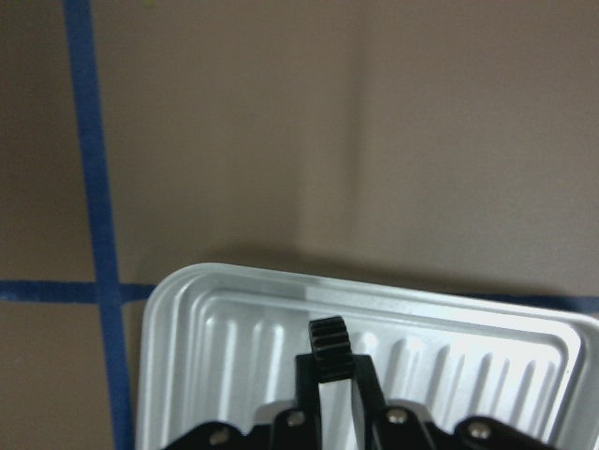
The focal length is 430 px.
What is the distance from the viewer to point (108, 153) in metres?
0.172

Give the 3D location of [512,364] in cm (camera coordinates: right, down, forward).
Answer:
(9.4, 6.1, 19.2)

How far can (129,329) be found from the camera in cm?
19.1

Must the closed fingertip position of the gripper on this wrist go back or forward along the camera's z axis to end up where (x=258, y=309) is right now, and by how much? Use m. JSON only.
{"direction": "forward", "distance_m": 0.025}

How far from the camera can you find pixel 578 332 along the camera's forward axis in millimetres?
189

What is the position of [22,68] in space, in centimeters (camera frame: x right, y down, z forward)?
(-10.6, -6.0, 16.4)

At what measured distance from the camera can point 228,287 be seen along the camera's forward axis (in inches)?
7.18

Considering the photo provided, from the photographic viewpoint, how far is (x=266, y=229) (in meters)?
0.179

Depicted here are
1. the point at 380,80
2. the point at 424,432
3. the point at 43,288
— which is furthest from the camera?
the point at 43,288

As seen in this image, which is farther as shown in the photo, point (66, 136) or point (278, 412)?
point (66, 136)

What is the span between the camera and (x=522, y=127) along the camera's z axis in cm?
17.0

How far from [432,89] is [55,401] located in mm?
214

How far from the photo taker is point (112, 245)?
0.182m

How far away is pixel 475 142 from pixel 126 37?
0.458ft

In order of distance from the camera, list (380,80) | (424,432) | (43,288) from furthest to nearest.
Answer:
(43,288) → (380,80) → (424,432)

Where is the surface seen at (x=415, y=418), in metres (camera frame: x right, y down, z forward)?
(0.030, 0.050, 0.113)

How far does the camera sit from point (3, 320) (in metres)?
0.190

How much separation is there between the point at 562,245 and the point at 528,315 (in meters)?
0.033

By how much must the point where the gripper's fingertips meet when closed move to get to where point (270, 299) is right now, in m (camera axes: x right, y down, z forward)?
(-0.025, -0.027, 0.024)

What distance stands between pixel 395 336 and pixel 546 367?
0.070m

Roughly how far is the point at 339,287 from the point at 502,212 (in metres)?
0.073

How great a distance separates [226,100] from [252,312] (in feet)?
0.286

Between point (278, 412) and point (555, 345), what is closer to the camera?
point (278, 412)

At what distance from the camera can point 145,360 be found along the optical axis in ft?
0.622

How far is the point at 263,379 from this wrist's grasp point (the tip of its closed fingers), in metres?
0.045

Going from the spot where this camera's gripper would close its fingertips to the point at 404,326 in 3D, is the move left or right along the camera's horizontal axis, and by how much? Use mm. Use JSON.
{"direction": "right", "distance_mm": 33}

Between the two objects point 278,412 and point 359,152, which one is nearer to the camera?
point 278,412
